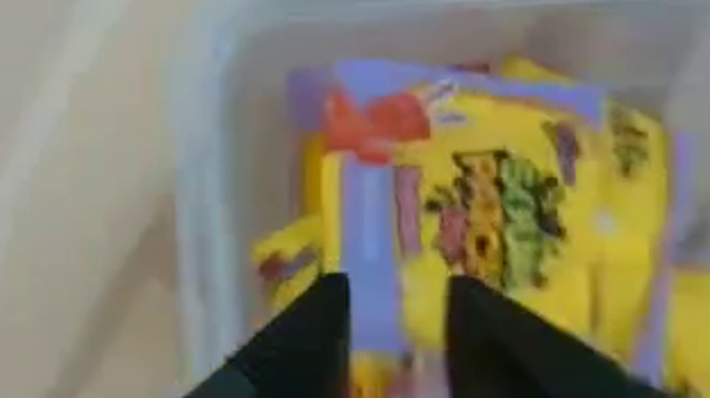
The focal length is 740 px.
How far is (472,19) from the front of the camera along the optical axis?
0.265m

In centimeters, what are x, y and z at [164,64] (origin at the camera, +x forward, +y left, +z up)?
(25.4, 6.6, 4.7)

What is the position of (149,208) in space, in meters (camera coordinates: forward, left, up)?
(0.252, 0.071, -0.003)

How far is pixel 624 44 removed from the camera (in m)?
0.271

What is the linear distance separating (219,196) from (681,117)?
0.171 metres

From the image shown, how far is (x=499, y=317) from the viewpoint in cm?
8.8

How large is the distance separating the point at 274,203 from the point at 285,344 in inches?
7.01

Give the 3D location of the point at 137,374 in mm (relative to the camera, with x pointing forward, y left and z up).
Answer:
(250, 74, -60)

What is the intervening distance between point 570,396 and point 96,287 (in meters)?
0.211

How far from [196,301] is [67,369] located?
4.9cm

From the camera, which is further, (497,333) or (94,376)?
(94,376)

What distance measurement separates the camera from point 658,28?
0.274m

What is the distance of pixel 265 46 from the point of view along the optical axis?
257 millimetres

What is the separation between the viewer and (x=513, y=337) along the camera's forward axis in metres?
0.082

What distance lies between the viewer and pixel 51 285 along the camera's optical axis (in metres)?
0.247

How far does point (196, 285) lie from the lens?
0.253 metres

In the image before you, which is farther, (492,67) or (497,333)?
(492,67)

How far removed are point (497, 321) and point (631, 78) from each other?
211 millimetres

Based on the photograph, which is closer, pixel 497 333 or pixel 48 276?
pixel 497 333

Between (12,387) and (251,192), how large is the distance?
0.342 ft

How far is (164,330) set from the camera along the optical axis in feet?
0.824
